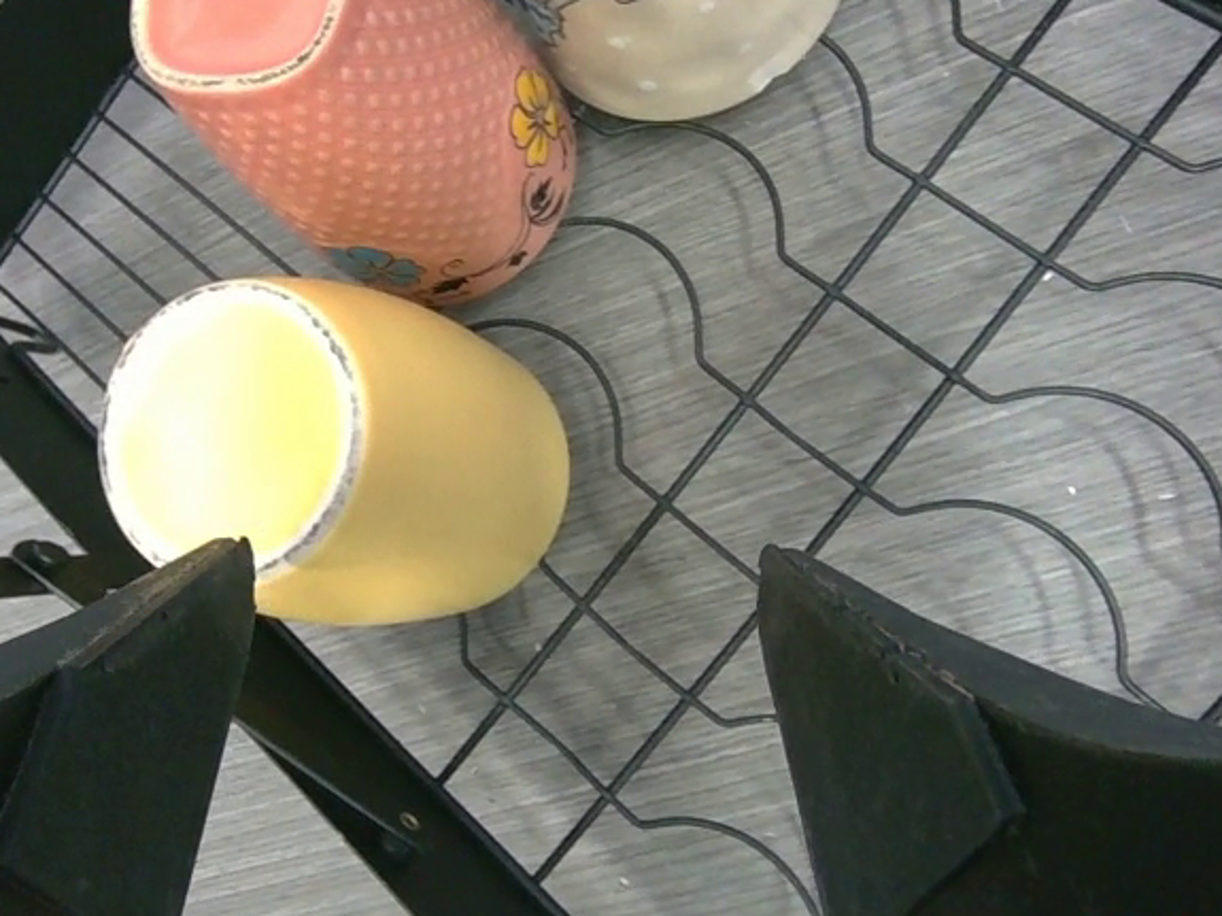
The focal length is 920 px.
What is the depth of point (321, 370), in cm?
16.8
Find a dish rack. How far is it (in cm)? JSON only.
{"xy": [897, 270], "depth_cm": 25.5}
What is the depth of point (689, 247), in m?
0.272
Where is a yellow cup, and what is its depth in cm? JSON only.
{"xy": [328, 430], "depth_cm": 16.7}
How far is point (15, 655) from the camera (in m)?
0.098
